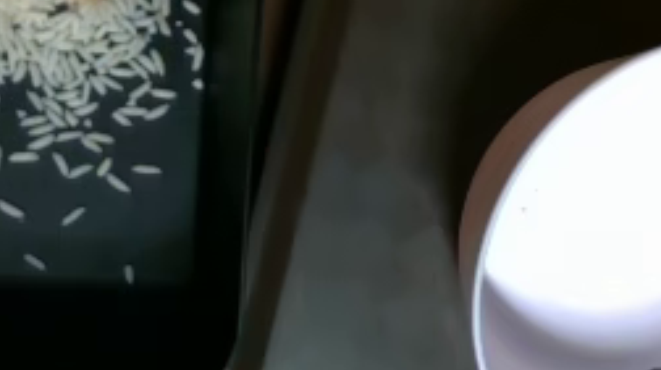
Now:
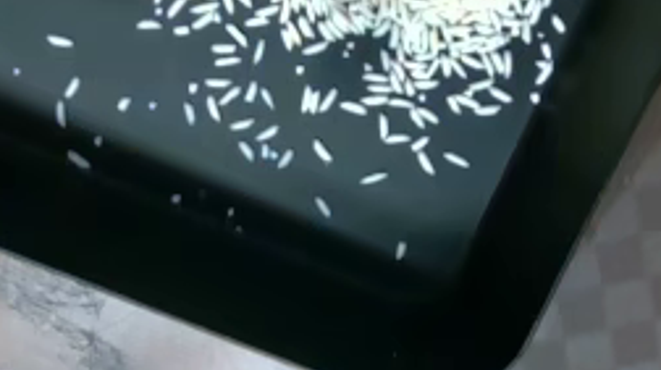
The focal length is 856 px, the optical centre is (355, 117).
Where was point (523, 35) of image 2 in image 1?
[161, 29]
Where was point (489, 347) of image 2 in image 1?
[220, 339]
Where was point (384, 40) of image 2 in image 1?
[26, 82]
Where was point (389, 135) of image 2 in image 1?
[71, 169]
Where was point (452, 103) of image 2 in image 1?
[119, 118]
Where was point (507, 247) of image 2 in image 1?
[220, 235]
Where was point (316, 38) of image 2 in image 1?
out of view
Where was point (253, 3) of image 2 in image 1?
out of view
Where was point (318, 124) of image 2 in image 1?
out of view
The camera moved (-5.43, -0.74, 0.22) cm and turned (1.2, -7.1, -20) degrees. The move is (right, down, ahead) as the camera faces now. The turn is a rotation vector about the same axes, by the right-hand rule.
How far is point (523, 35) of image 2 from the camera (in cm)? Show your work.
Match in image 1: (161, 29)
Lens distortion: small
With the camera's turn undone = (161, 29) rotated by (-1.2, 7.1, 20) degrees = (306, 6)
Shift in x = 306 - 523 = -217 px
Pixels from centre = 306 - 355 = -49 px
Depth = (focal length × move right - pixels from centre × move ahead) / shift = (856 × (-5.43) - (-49) × 0.22) / (-217) = (-4648.08 - (-10.78)) / (-217) = -4637.3 / (-217) = 21.4 cm
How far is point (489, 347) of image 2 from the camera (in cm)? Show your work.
Match in image 1: (220, 339)
Lens distortion: small
With the camera's turn undone = (220, 339) rotated by (-1.2, 7.1, 20) degrees = (255, 313)
Shift in x = 255 - 489 = -234 px
Pixels from centre = 255 - 355 = -100 px
Depth = (focal length × move right - pixels from centre × move ahead) / shift = (856 × (-5.43) - (-100) × 0.22) / (-234) = (-4648.08 - (-22)) / (-234) = -4626.08 / (-234) = 19.8 cm
